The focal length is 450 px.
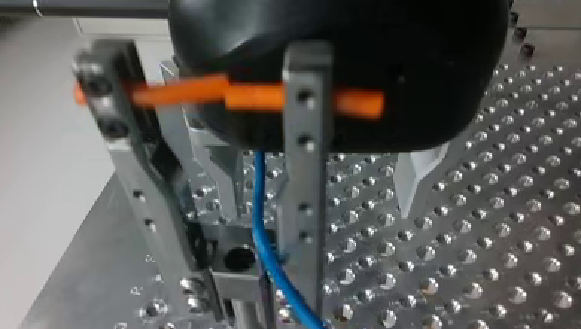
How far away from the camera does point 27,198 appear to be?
1256mm

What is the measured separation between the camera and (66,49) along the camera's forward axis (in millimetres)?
1841

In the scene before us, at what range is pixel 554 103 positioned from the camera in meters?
0.323

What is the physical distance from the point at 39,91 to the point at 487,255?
1.749 metres

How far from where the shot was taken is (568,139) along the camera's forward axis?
0.294m

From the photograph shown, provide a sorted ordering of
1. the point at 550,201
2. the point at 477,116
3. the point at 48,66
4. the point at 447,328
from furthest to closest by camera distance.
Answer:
1. the point at 48,66
2. the point at 477,116
3. the point at 550,201
4. the point at 447,328

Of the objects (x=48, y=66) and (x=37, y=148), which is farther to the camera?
(x=48, y=66)

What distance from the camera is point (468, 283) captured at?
22.0 centimetres

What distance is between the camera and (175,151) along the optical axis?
30.2 centimetres

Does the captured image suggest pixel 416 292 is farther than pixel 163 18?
No

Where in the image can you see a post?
(236,262)

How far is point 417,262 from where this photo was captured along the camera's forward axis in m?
0.229

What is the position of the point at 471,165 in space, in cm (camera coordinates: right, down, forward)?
(11.2, 0.1, 28.2)

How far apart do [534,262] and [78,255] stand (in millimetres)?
237

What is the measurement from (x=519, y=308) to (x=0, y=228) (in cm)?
131.0

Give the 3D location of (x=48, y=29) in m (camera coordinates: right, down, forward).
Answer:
(-1.053, -0.589, 1.988)

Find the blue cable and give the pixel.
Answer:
[264,243]

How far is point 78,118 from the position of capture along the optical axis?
1504 millimetres

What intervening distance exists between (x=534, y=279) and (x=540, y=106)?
14.9 cm
